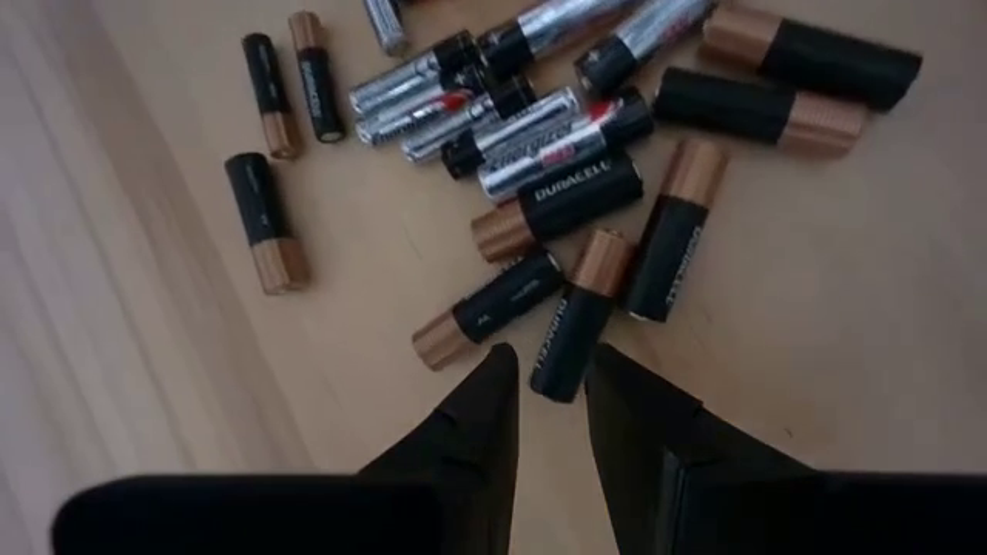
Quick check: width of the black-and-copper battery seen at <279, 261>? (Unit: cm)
1.3
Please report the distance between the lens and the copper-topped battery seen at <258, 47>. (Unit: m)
0.170
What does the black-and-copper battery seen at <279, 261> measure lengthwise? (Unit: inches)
1.9
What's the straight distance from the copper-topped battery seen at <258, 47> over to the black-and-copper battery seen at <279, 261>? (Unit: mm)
75
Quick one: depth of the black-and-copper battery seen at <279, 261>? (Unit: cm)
16.4
